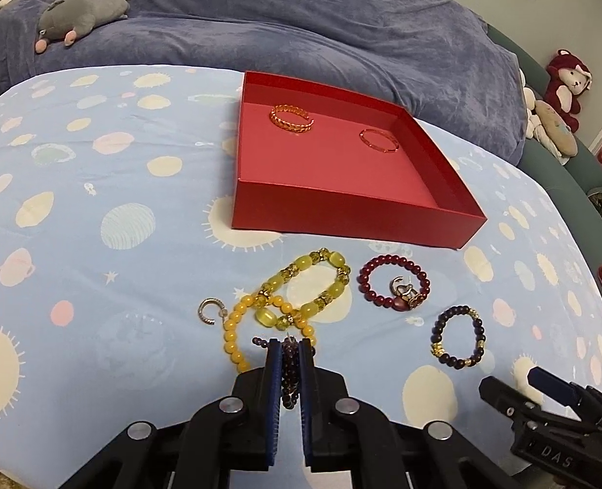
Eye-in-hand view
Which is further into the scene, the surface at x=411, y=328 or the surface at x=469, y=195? surface at x=469, y=195
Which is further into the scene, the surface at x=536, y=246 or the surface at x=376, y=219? surface at x=536, y=246
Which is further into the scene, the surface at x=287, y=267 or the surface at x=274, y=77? surface at x=274, y=77
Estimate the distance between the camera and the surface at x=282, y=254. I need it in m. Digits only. 0.229
